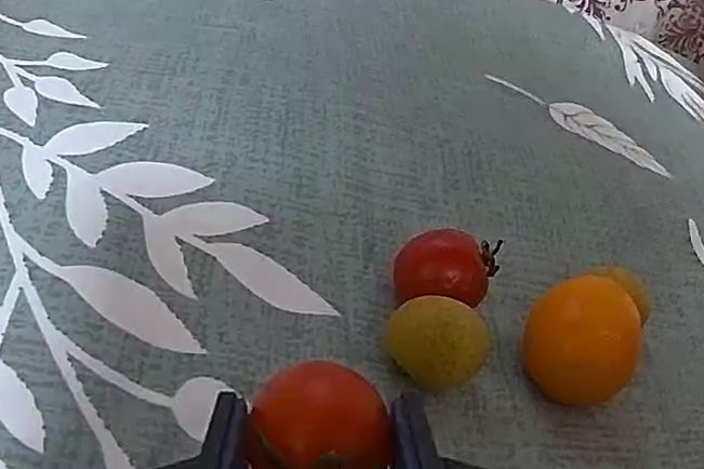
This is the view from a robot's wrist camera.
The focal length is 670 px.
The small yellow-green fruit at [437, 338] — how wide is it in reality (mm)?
28
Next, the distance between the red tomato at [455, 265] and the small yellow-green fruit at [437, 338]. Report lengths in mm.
28
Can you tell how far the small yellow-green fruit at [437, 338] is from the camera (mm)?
174
